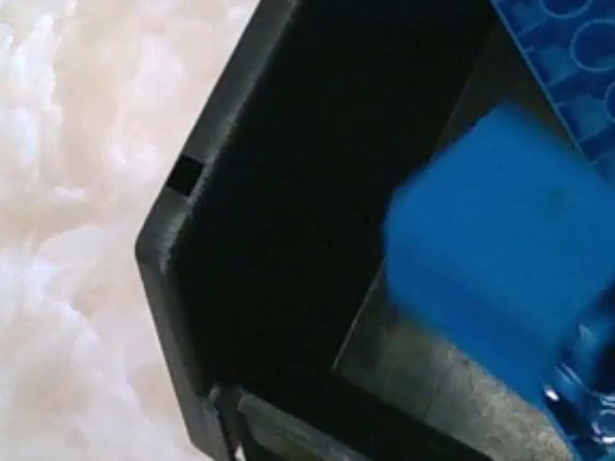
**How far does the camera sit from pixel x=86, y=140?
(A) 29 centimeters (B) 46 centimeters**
A

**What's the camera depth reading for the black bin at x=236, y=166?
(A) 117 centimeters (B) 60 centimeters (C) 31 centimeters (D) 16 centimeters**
D

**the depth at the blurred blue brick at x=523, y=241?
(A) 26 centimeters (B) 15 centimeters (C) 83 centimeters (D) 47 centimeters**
B

